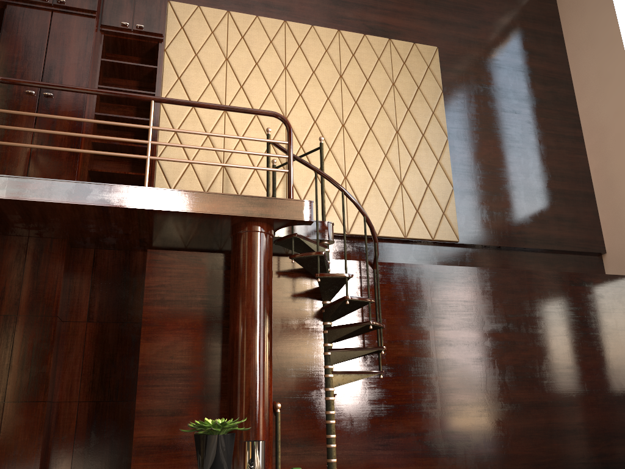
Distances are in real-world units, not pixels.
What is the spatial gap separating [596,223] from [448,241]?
194cm

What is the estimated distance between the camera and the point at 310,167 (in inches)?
167

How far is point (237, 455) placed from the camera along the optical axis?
137 inches

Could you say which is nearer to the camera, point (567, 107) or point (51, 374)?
point (51, 374)

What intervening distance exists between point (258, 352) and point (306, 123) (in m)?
2.63

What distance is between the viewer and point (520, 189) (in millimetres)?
5981

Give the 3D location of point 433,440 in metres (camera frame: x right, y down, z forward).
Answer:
(0.94, 1.61, 4.23)

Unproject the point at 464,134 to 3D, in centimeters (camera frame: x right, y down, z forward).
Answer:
(168, -111, 600)

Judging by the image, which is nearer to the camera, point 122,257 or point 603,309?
point 122,257

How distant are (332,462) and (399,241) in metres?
2.30

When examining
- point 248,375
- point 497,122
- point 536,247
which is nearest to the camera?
point 248,375

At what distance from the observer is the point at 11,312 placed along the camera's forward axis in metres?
3.98

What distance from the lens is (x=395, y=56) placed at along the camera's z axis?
6.04 metres

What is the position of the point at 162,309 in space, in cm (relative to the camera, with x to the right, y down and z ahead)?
(-110, 55, 397)

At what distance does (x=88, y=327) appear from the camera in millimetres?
4311

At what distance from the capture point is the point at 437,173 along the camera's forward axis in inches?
225

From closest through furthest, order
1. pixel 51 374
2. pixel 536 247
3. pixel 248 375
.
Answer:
pixel 248 375, pixel 51 374, pixel 536 247

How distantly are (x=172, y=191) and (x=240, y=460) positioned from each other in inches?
72.5

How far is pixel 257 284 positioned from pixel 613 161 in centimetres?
450

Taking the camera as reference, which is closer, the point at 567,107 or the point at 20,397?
the point at 20,397

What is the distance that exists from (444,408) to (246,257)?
6.59 feet

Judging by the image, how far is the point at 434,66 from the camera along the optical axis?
6.14 m

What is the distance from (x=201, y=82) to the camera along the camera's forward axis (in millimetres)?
5264
